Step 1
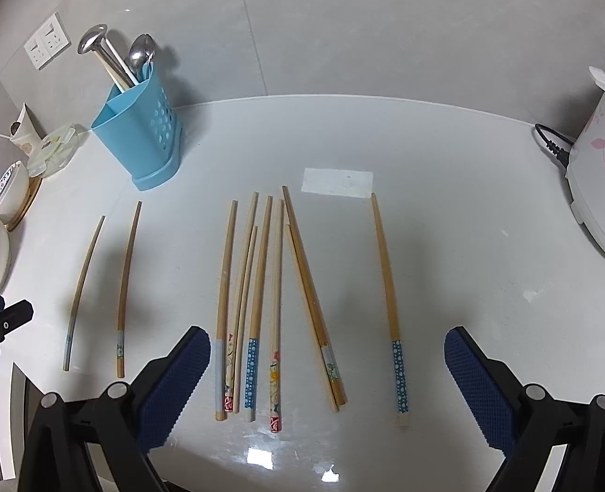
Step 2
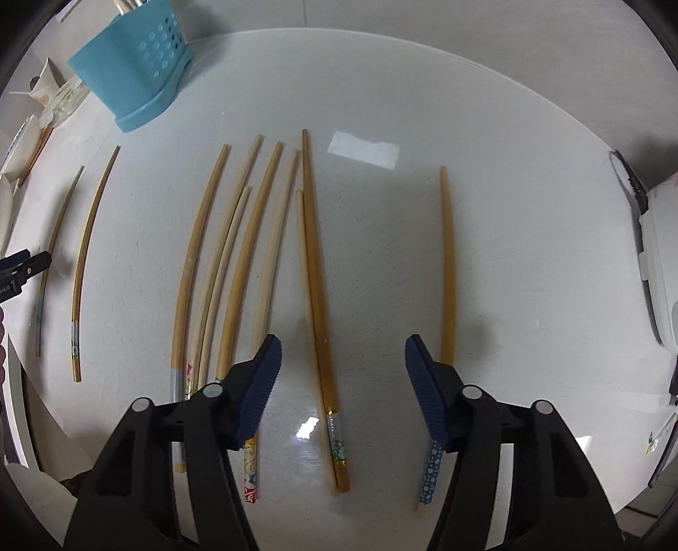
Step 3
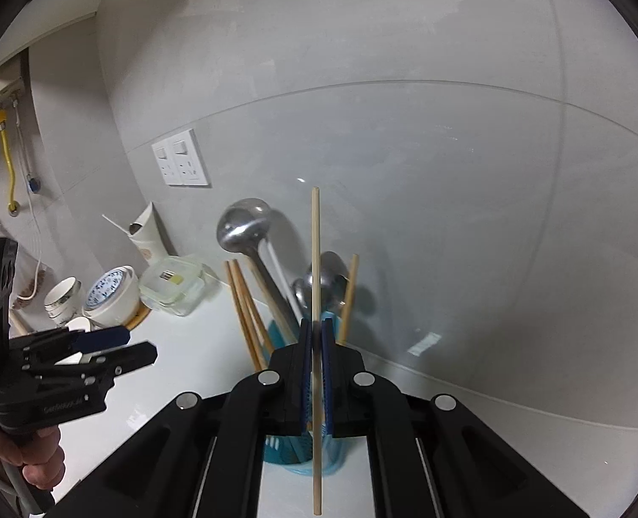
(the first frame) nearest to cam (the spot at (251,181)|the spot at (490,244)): spot at (490,244)
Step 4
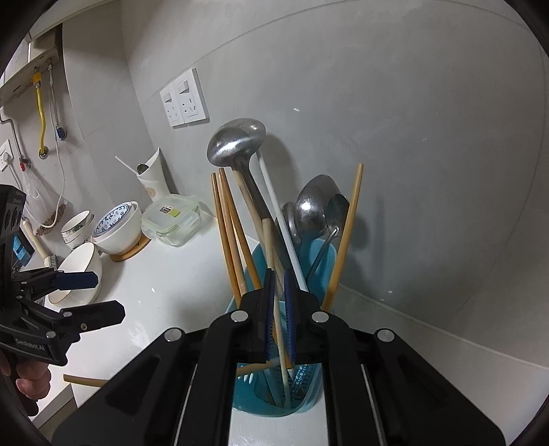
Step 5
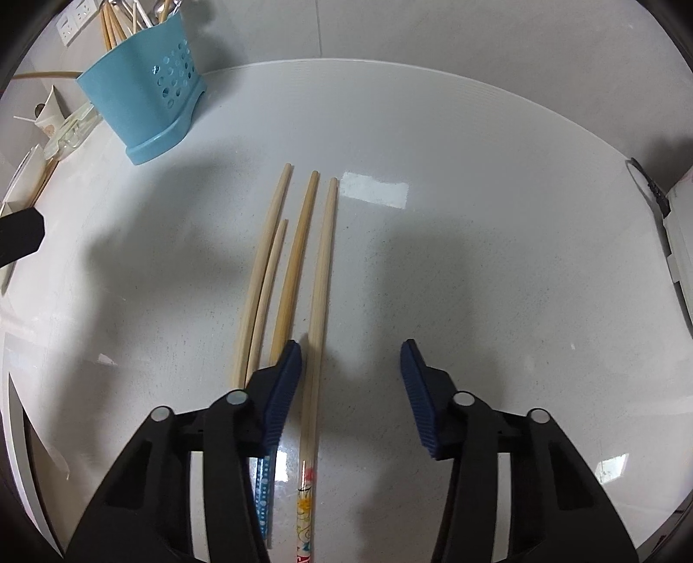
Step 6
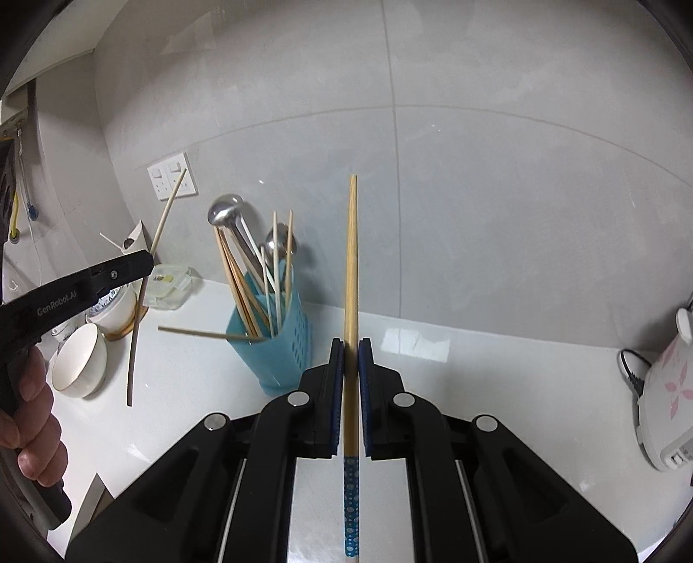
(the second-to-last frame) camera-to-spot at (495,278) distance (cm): 14.0
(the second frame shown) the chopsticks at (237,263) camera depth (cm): 14.8
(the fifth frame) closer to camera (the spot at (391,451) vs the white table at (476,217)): spot at (391,451)
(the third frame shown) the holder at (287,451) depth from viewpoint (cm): 24.3
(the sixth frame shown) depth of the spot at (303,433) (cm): 6.6
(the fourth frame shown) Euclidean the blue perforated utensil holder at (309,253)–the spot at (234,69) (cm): 22.2
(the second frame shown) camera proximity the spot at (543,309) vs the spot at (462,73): spot at (543,309)
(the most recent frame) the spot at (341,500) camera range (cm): 23.9
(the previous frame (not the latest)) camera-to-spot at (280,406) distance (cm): 8.4
